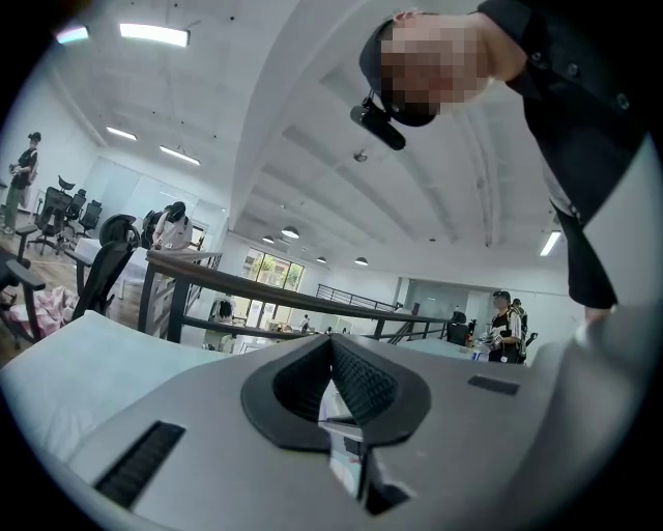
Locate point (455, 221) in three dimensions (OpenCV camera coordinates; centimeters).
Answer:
(367.5, -118.6, 377.2)

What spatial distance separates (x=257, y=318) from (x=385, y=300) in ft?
19.992

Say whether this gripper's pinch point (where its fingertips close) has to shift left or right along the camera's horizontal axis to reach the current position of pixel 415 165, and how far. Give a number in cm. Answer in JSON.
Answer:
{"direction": "right", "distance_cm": 169.7}

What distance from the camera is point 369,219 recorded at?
17.843 ft

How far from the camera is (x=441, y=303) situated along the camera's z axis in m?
5.367

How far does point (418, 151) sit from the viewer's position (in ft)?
7.392

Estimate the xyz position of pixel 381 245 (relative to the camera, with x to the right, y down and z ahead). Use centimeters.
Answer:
(234.9, -75.2, 685.0)

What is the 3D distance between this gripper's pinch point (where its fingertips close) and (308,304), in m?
0.795

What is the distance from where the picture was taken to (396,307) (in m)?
6.040

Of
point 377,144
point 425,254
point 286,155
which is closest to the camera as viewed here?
point 377,144

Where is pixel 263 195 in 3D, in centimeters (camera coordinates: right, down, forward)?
(-249.7, -249.4, 533.1)

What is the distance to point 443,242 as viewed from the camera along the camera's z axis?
16.770 feet

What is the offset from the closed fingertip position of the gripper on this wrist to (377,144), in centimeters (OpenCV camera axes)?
(86.2, -220.3, 228.3)

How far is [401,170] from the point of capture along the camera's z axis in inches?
113.00

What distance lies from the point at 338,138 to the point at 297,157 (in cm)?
120.0

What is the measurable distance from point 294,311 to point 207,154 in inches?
278.39

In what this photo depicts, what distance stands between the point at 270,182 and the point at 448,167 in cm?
471.6

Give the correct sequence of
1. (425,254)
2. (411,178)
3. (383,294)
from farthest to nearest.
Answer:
(383,294), (425,254), (411,178)

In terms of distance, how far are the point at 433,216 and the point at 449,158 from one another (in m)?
2.220

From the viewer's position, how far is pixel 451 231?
4.284 metres

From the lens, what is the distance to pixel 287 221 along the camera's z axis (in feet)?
21.708

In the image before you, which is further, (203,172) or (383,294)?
(383,294)

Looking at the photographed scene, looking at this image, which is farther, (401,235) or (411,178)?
(401,235)

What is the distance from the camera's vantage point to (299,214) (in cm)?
602.4

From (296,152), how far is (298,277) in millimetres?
4892

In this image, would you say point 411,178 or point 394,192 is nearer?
point 411,178

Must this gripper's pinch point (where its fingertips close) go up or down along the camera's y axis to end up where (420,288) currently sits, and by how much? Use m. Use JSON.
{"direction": "down", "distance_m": 1.131}
